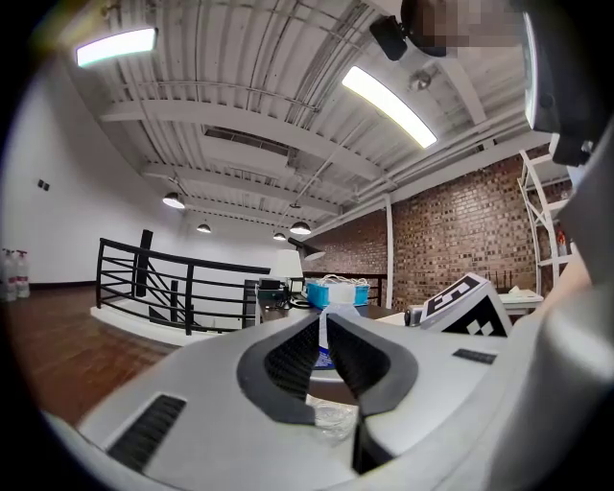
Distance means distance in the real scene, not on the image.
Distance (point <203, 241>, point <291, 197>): 11.7 ft.
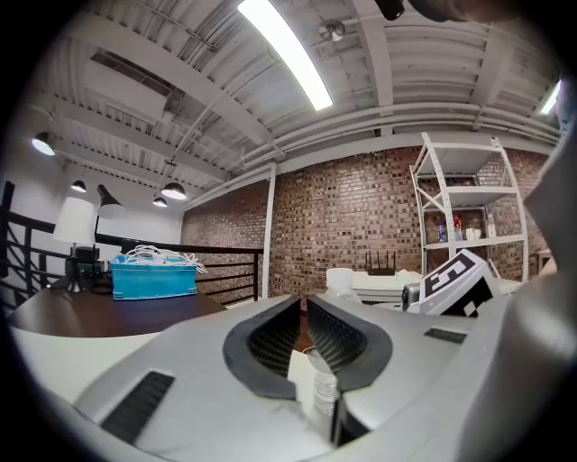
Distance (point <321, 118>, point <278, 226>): 5.9 ft.
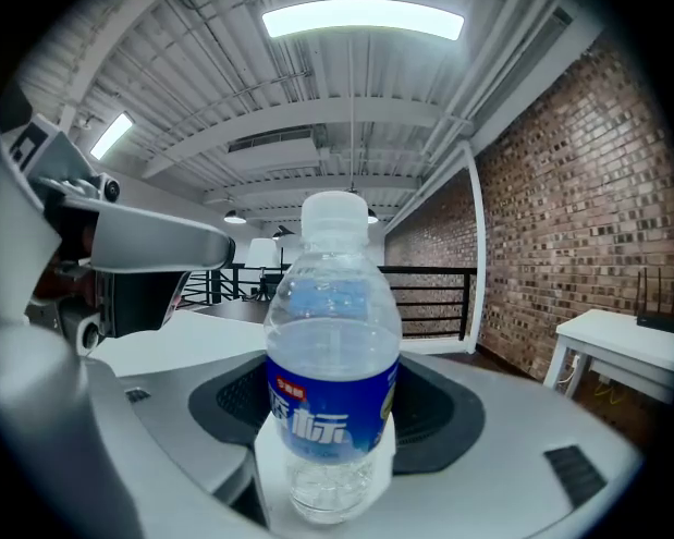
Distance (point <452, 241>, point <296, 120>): 8.4 ft.
